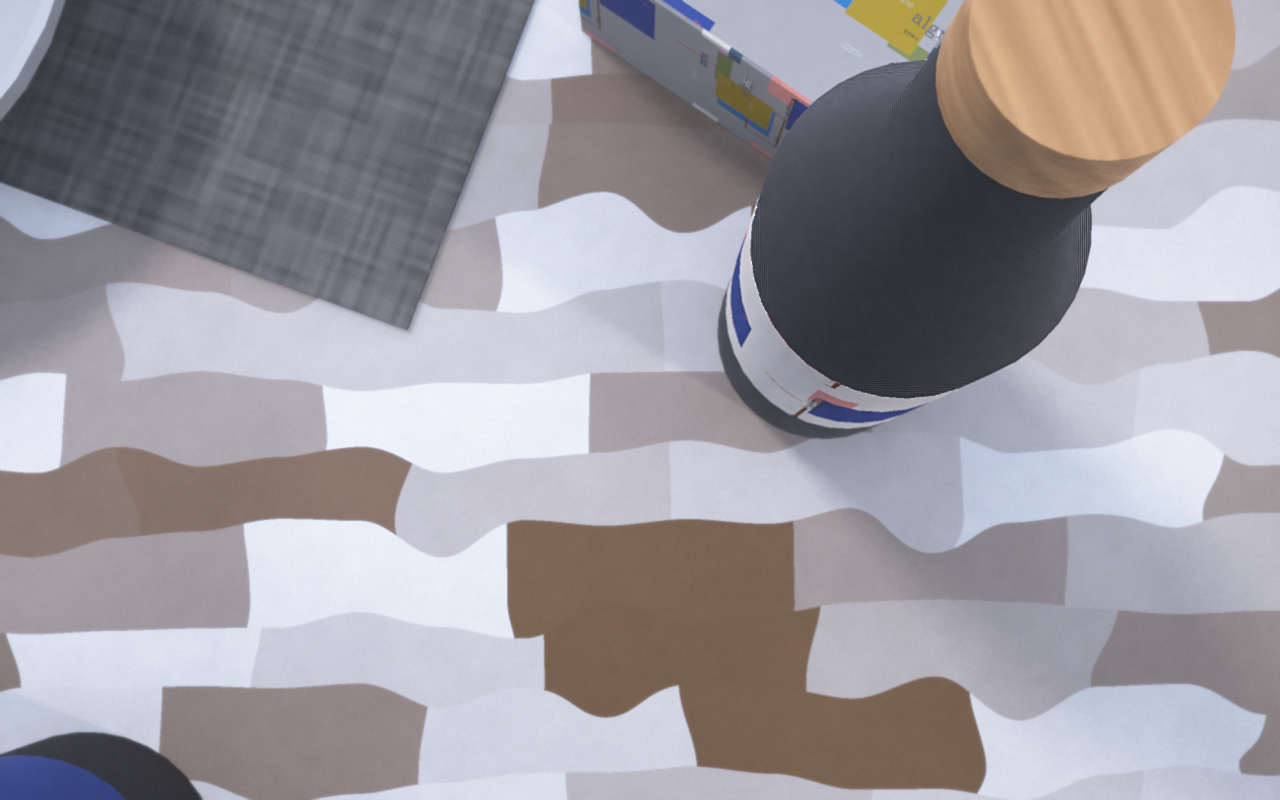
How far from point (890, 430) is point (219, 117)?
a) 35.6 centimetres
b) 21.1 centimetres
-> b
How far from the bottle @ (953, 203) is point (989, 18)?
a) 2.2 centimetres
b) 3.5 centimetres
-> b
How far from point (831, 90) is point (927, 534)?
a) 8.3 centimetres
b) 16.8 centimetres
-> b
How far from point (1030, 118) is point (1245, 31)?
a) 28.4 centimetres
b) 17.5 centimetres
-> a
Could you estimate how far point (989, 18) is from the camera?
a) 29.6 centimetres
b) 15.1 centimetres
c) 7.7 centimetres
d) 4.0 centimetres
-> b
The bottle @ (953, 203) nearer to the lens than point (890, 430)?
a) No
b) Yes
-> b
